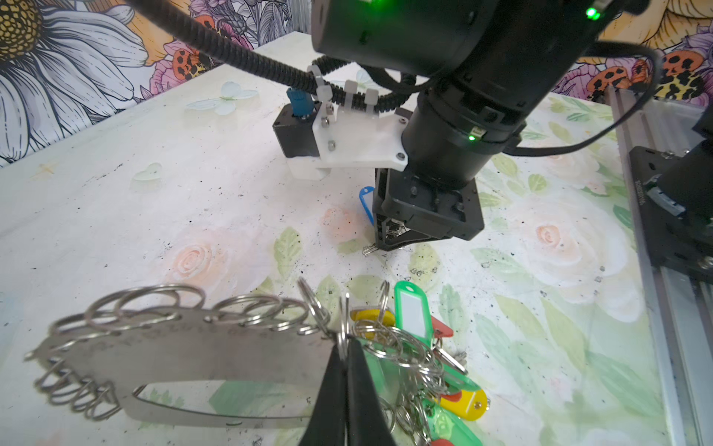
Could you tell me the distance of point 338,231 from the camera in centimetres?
26.9

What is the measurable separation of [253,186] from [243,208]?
34 mm

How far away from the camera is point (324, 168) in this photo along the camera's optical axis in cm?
18.8

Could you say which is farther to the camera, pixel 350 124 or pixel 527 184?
pixel 527 184

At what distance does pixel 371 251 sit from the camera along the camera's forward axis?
25.3 cm

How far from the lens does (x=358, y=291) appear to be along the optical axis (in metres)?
0.228

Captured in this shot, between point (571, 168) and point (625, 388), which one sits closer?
point (625, 388)

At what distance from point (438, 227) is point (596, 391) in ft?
0.559

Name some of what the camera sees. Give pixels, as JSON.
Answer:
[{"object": "keyring", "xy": [193, 355]}, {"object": "blue tag", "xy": [366, 201]}]

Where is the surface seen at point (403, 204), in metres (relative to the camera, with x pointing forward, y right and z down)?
(0.150, 0.033, -0.005)

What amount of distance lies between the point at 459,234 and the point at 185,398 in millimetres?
219

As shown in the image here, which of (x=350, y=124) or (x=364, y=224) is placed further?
(x=364, y=224)

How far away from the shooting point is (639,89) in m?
0.468

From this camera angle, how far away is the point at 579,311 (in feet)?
0.718

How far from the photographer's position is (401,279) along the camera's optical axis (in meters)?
0.236

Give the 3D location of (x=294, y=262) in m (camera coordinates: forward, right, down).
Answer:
(0.246, -0.052, 0.044)

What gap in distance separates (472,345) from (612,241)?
0.203 m

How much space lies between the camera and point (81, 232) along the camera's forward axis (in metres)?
0.265
